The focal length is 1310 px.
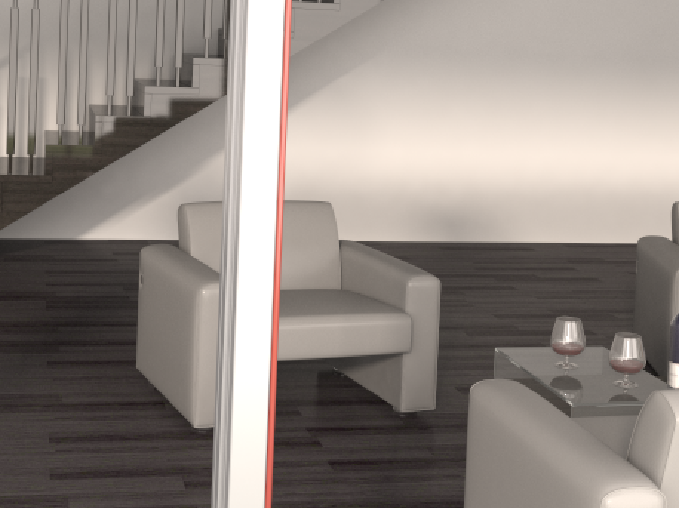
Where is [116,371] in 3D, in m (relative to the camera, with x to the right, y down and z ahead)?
(-0.91, 0.47, 5.45)

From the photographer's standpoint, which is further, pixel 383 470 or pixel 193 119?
pixel 193 119

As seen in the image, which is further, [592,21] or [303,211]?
[592,21]

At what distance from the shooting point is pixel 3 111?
8.35 metres

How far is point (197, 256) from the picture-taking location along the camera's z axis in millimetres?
5177

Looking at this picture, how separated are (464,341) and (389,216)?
2.89 metres

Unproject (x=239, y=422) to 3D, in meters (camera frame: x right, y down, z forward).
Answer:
(-0.15, 0.25, 2.00)

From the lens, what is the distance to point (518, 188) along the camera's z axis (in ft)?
30.3

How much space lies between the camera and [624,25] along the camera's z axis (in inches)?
362

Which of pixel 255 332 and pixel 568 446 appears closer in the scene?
pixel 255 332

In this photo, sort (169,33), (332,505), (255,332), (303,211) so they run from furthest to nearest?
(169,33), (303,211), (332,505), (255,332)

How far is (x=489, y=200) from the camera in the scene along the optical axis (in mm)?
9191

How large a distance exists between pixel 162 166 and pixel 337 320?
417 cm

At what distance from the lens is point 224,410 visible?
207 centimetres

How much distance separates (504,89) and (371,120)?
0.98 meters

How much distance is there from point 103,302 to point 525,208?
11.8 feet

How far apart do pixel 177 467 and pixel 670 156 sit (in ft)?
19.8

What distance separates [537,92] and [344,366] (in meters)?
4.26

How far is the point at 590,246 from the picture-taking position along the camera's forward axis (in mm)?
9250

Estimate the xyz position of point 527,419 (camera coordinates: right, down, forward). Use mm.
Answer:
(435, 381, 3133)

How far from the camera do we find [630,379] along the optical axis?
14.0 feet

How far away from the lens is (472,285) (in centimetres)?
764

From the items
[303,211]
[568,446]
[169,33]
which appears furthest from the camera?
[169,33]
